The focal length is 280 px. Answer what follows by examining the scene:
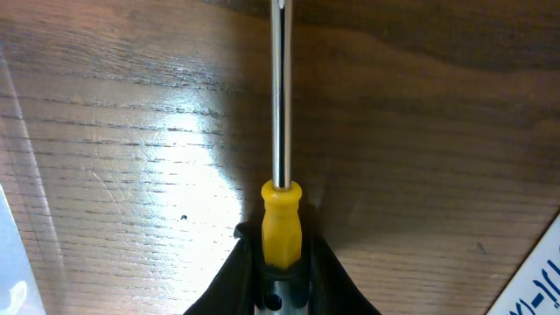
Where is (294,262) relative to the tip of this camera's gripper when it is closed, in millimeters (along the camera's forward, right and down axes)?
(-22, 5, -8)

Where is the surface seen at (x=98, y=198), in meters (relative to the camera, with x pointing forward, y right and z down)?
(0.089, -0.057, 0.013)

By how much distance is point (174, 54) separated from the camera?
0.068 metres

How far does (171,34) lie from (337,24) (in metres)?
0.038

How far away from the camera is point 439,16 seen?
0.062 m

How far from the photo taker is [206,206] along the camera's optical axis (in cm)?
9.0

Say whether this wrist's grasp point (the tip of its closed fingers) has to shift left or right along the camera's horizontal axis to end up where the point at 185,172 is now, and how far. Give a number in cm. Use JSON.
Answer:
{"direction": "left", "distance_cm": 2.7}

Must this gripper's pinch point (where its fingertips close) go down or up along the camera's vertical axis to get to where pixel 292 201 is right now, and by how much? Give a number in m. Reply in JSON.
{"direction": "up", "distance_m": 0.023}

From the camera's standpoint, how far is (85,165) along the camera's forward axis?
8.3 cm

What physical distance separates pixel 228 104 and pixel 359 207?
50mm

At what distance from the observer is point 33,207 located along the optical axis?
0.300 feet

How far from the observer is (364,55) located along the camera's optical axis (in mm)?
67

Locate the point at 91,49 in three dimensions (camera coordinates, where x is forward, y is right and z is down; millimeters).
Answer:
(68, -45, -26)

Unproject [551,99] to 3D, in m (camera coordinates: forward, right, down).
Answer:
(0.071, 0.069, -0.014)

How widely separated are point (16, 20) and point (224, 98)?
0.050 meters

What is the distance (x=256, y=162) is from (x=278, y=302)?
0.037 metres

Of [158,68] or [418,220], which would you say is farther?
[418,220]

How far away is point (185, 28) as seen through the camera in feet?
0.214

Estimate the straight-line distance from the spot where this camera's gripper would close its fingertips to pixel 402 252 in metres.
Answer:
0.044

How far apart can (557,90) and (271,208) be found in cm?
7.8

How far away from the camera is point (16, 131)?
78 millimetres

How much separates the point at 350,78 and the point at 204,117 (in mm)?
39

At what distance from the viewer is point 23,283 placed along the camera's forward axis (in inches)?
4.27

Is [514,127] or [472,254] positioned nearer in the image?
[514,127]

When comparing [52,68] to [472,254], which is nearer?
[52,68]
